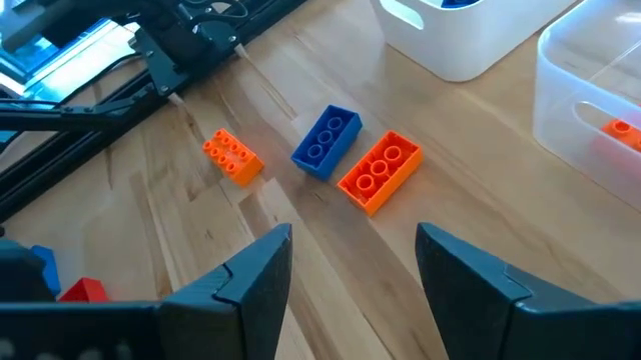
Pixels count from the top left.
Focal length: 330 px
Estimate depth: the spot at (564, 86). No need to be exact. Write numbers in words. eighteen centimetres
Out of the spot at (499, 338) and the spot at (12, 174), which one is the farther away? the spot at (12, 174)
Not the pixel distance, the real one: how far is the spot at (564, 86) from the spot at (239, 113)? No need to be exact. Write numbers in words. thirty-one centimetres
